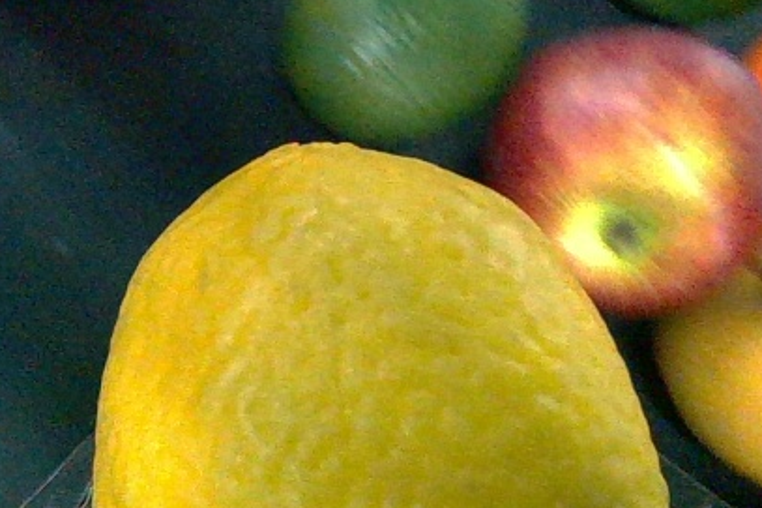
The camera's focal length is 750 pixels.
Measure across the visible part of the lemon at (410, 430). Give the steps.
Actual span ≈ 5.5 cm
Edges: (96, 430), (648, 430)
Span in pixels = 648 - 96 = 552 px
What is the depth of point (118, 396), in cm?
7.5
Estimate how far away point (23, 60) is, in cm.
19.4
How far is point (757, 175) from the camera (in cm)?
17.5
